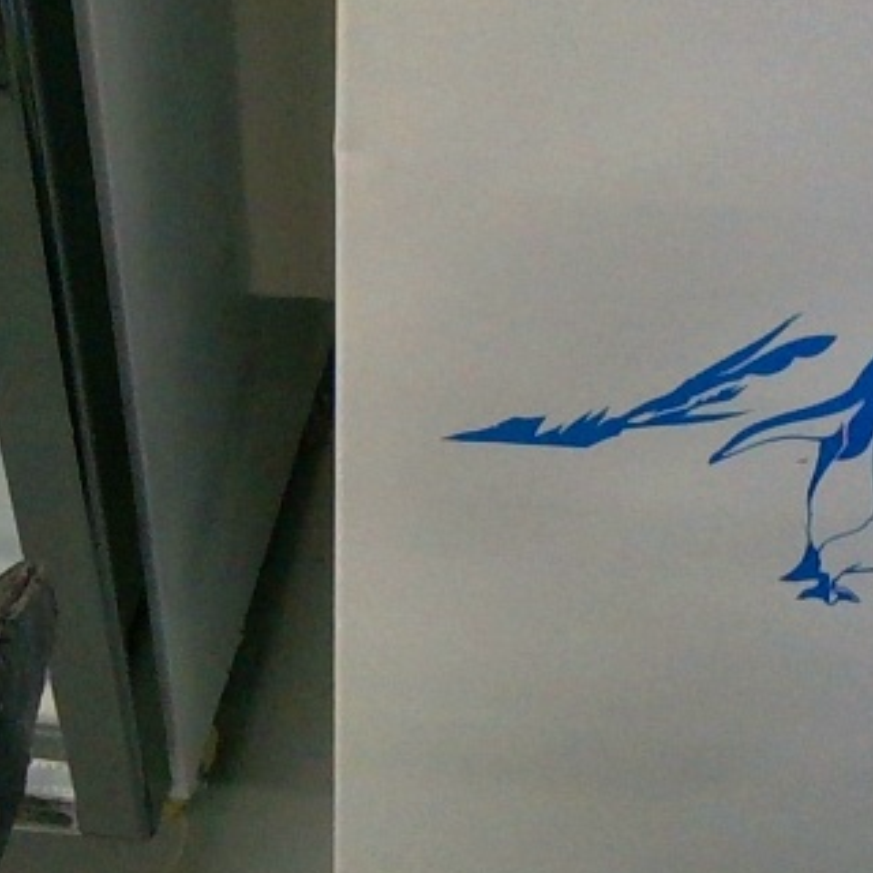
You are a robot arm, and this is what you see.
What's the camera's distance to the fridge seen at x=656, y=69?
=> 0.262 m
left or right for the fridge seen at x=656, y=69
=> right
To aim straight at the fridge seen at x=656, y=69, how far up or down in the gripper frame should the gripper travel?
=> 0.003 m up
